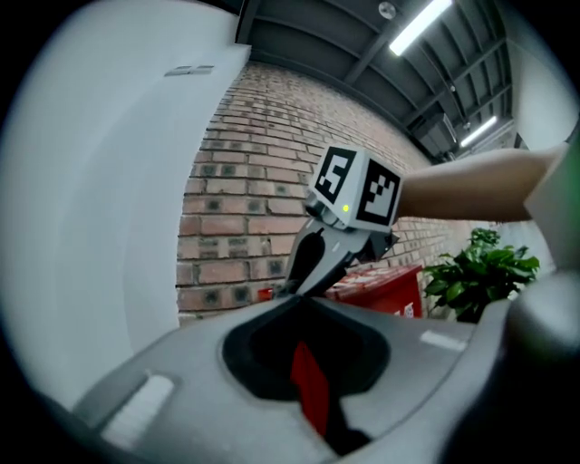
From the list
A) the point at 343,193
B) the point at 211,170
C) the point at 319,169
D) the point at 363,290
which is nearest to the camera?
the point at 343,193

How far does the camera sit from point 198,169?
35.4 cm

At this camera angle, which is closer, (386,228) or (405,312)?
(386,228)

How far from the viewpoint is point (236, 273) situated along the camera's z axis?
312 millimetres

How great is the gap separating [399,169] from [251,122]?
1.170 metres

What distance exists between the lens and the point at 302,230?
21.0 centimetres

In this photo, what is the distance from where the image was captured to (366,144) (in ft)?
2.741

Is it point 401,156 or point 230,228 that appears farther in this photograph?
point 401,156

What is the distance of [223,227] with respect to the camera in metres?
0.334

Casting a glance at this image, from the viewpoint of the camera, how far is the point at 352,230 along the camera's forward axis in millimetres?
135

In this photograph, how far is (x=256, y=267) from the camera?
0.334 meters

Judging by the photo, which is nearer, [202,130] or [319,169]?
[319,169]

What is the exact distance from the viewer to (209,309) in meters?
0.262

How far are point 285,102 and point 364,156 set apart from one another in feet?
3.004

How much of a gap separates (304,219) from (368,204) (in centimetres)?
32.7

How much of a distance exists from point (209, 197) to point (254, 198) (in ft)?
0.421

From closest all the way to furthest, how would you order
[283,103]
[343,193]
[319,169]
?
[343,193]
[319,169]
[283,103]

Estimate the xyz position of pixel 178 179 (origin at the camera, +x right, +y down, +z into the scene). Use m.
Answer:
(-0.318, -0.133, 0.290)

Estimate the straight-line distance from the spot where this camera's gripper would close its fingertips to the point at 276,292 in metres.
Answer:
0.076

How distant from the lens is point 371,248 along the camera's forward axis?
0.442 ft

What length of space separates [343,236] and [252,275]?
264 mm

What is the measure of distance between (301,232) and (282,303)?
0.126m

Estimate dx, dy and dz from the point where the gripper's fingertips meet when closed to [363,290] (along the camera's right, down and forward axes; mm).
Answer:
(96, 41, 78)

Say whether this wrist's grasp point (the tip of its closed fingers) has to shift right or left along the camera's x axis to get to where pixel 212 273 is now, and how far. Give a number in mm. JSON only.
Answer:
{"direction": "left", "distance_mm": 209}

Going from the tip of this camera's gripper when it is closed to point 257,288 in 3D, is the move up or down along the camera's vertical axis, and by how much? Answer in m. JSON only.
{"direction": "down", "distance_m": 0.095}

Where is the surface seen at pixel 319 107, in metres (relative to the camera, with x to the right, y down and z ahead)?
(0.170, -0.889, 0.793)

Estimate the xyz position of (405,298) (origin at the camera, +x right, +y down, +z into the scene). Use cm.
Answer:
(23.1, 14.7, 22.5)
